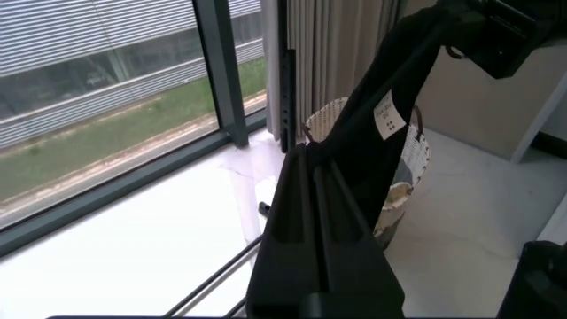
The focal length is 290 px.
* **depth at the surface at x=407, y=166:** 1.044 m
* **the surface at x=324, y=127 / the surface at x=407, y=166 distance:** 0.335 m
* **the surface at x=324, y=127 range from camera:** 1.022 m
